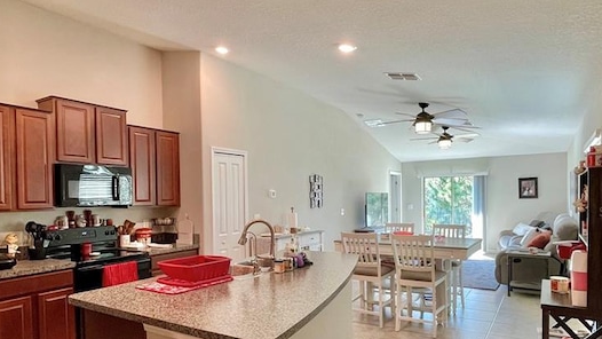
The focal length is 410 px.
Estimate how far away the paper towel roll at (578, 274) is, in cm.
241.4
